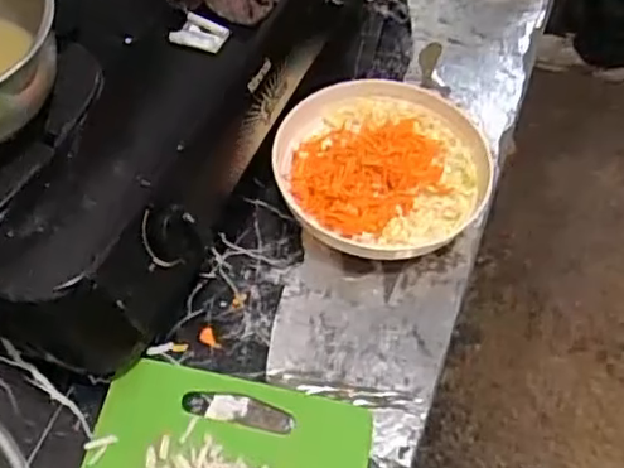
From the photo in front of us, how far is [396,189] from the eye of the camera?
0.675 meters

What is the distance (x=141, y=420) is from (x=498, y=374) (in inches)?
39.52

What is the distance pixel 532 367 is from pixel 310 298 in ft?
3.052

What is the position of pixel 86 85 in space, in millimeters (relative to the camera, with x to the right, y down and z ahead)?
(-185, -122, 606)

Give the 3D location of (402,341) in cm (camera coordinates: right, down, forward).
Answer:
(7.0, 8.4, 63.2)

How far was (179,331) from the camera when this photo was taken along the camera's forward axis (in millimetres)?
626

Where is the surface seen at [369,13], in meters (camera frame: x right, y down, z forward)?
(0.062, -0.242, 0.834)

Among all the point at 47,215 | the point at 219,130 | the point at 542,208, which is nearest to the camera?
the point at 47,215

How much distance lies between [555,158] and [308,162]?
3.512 ft

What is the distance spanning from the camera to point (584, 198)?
5.338 ft

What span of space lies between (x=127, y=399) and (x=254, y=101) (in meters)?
0.277

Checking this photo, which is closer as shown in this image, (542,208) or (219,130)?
(219,130)

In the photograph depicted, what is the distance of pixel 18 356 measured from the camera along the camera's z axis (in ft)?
1.982

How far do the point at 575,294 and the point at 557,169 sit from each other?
0.875 feet

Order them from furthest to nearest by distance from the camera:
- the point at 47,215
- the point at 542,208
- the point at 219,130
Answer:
the point at 542,208
the point at 219,130
the point at 47,215

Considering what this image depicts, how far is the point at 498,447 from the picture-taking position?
54.62 inches

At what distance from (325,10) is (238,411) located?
405mm

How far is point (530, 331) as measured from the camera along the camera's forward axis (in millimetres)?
1503

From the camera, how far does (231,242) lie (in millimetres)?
674

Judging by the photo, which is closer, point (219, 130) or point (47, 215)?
point (47, 215)

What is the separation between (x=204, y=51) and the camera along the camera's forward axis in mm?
656

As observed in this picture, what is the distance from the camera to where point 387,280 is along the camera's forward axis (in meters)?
0.662
